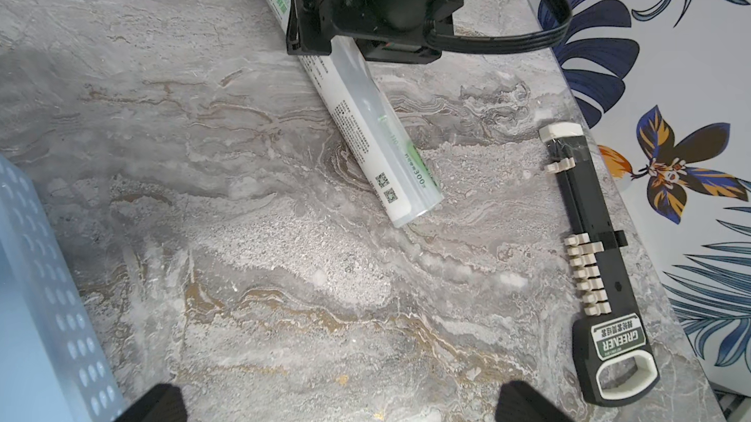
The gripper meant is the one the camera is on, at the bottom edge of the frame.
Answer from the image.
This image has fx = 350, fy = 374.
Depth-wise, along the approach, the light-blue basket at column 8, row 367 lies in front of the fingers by 8.0 cm.
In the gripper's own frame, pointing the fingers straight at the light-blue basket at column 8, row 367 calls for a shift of 19.7 cm left and 8.2 cm down.
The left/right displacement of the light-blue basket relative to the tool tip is 19.7 cm left.
